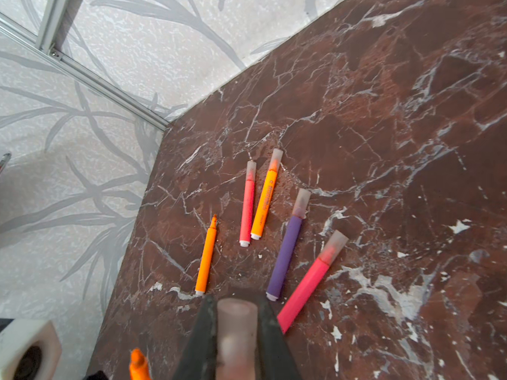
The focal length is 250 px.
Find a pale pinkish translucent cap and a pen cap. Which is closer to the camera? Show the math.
Pale pinkish translucent cap: pixel (303, 197), depth ≈ 32.8 cm
Pen cap: pixel (335, 243), depth ≈ 27.2 cm
Depths: 27.2 < 32.8
Closer: pen cap
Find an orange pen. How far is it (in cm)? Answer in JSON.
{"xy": [205, 262], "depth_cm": 41.2}
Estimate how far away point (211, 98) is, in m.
0.696
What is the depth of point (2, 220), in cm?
58.1
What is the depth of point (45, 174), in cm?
65.5
